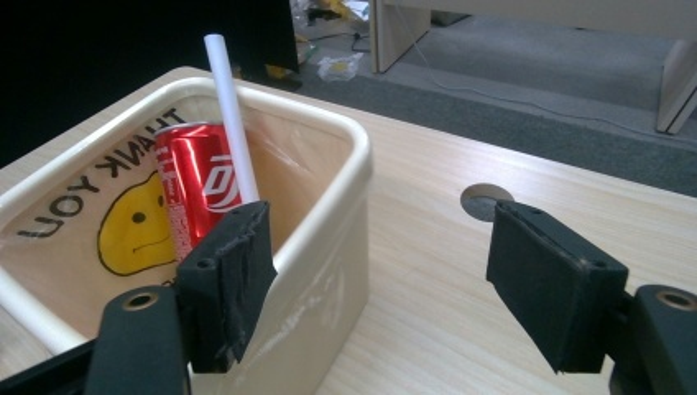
Question: What's the depth to the white tube at pixel (230, 116)? [mm]
Answer: Maybe 215 mm.

Question: What's the depth to the red can at pixel (196, 183)? [mm]
Answer: Maybe 213 mm.

Question: What's the depth to the spot at pixel (546, 241)? [mm]
Answer: Maybe 76 mm.

Question: What's the depth to the spot at pixel (661, 167)? [mm]
Answer: Maybe 1225 mm.

